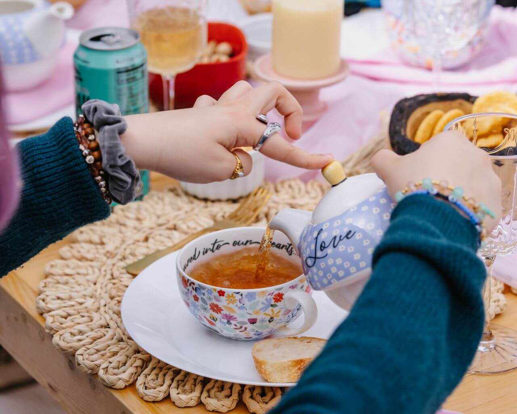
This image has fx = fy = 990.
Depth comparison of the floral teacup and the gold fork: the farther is the gold fork.
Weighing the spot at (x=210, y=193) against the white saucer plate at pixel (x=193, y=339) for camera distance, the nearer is the white saucer plate at pixel (x=193, y=339).
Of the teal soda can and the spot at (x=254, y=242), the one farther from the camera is the teal soda can.
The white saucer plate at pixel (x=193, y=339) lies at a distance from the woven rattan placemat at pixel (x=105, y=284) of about 4.4 inches.
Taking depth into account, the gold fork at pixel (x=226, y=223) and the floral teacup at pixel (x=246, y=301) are 7.7 inches apart.
